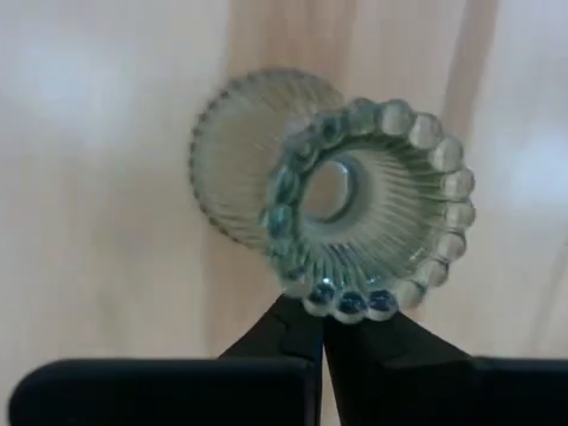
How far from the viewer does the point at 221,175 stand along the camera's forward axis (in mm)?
148

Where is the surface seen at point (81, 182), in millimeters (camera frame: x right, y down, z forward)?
(-75, -11, 141)

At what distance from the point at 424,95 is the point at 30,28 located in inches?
5.82

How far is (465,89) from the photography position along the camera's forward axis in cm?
16.4

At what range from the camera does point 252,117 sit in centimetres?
14.6

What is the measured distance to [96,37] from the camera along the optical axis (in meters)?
0.13

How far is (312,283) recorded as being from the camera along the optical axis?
79 millimetres

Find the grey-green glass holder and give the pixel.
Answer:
(347,207)

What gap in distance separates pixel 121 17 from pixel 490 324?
215 mm

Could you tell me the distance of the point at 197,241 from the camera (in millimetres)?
155

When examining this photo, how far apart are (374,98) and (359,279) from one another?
100mm

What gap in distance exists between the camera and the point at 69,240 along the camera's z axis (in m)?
0.14

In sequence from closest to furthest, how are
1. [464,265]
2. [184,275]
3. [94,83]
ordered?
[94,83]
[184,275]
[464,265]

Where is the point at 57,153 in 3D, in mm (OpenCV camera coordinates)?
(-81, -21, 137)

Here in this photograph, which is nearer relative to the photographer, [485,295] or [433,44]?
[433,44]

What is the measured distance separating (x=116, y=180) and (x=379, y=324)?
11.4 centimetres

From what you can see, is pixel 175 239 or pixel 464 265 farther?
pixel 464 265

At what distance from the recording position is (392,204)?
0.09 metres
